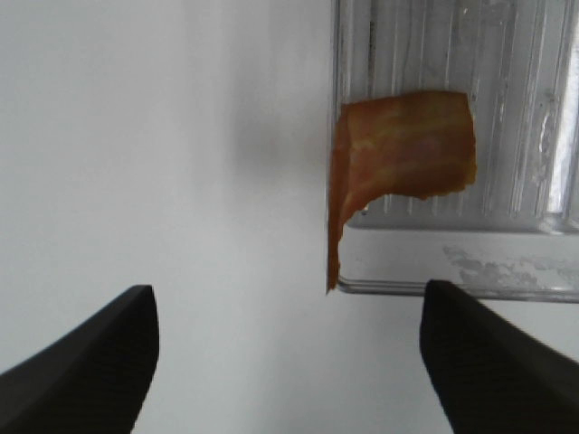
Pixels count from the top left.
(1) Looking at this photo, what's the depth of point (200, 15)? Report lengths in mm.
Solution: 192
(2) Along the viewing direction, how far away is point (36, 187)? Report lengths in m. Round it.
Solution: 0.22
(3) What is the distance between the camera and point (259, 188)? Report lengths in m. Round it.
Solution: 0.21
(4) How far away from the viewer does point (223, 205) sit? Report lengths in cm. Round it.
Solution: 21
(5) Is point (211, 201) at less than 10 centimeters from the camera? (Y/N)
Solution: N
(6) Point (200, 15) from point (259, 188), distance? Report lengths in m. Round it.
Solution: 0.08
